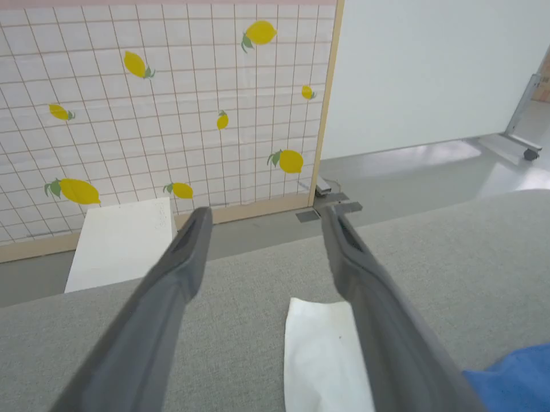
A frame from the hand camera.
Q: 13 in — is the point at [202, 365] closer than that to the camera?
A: Yes
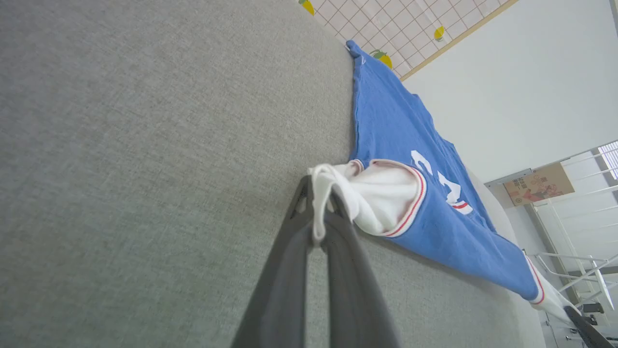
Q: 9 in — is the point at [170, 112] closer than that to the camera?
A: Yes
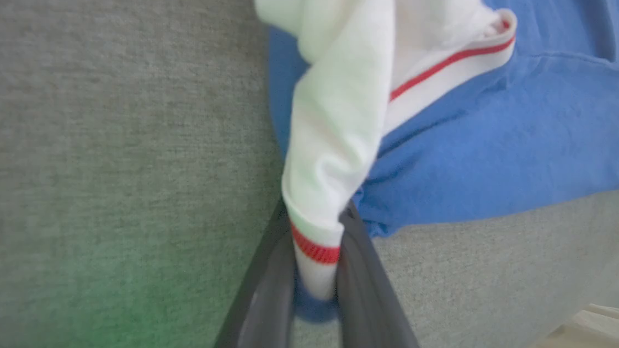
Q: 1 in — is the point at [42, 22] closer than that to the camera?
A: No
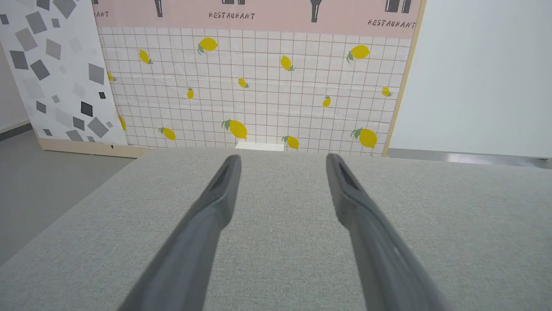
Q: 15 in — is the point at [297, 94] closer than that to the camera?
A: No
